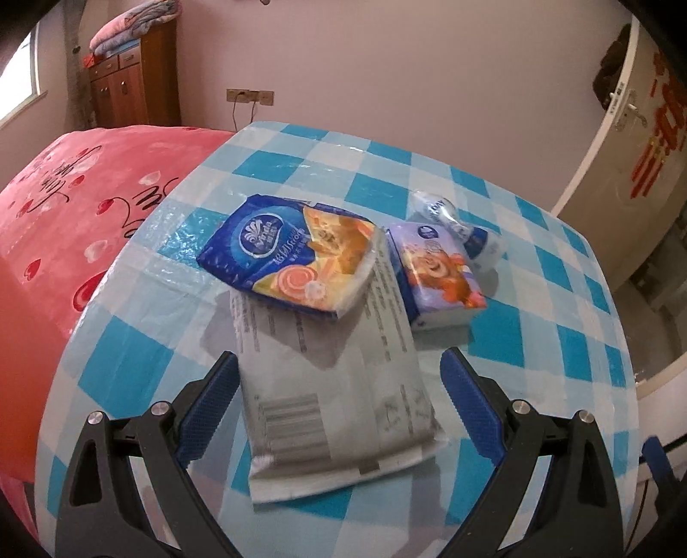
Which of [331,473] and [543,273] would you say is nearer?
[331,473]

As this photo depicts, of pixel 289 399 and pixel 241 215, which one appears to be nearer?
pixel 289 399

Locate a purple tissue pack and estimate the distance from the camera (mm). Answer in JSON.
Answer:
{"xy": [434, 275], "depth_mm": 156}

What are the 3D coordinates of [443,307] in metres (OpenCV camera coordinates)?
(0.060, 0.016, 0.143)

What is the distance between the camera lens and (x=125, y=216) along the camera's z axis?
328mm

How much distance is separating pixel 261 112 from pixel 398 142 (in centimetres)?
81.8

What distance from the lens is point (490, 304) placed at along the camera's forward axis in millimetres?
184

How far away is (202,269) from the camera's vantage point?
0.158 metres

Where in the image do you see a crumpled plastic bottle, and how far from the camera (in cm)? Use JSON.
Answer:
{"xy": [451, 219], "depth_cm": 18.6}

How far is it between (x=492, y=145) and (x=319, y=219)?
133.7cm

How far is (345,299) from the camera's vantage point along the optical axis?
4.05 inches

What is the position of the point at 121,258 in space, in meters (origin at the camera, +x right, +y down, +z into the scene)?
(-0.165, -0.017, 0.148)

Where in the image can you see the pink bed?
(65,206)

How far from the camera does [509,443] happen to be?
5.4 cm

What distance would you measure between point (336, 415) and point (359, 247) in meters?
0.074

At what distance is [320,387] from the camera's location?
0.333 ft

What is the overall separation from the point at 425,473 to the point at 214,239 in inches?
6.38

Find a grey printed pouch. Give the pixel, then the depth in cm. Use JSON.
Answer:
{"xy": [335, 386], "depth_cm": 10.3}

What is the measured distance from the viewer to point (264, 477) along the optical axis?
0.088 metres

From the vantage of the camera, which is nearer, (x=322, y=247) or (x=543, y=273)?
(x=322, y=247)

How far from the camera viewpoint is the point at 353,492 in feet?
0.323
